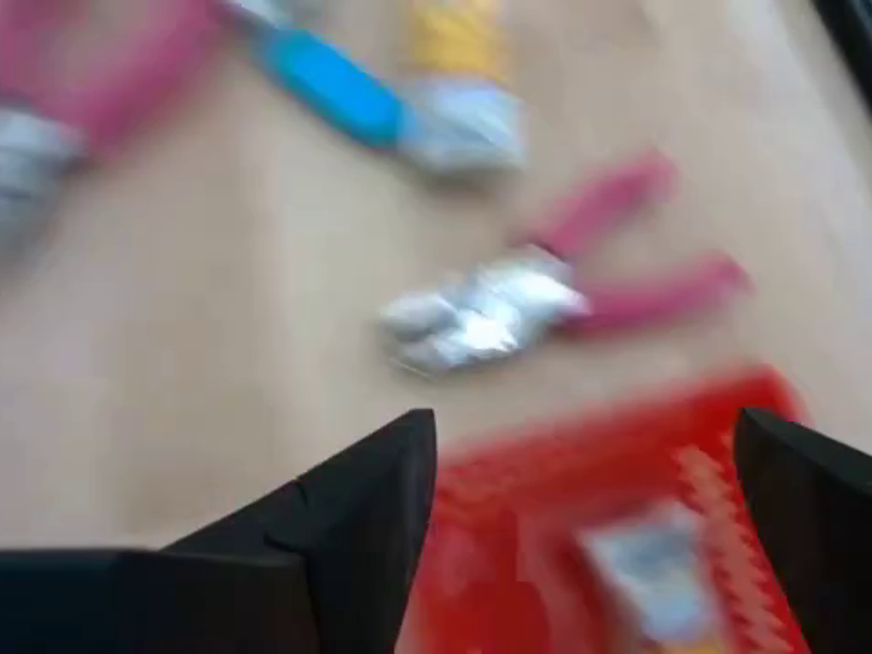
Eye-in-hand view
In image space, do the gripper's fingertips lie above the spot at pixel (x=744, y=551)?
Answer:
yes
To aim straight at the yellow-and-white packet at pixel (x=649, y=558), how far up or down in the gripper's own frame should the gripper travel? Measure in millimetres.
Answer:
70 mm down
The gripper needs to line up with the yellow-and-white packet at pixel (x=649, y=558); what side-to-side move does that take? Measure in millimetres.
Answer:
26 mm to the right
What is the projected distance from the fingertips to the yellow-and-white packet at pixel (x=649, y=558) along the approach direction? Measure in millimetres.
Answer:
44 mm
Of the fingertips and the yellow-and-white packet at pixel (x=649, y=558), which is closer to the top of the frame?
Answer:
the fingertips
